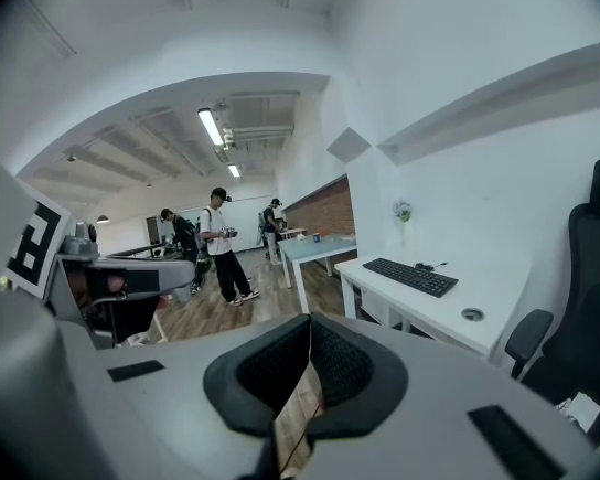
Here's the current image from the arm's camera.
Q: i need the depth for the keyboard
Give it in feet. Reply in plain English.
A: About 1.9 feet.
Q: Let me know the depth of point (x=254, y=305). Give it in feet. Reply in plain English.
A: 7.1 feet, roughly.
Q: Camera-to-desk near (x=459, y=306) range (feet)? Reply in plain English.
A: I'd say 1.1 feet.
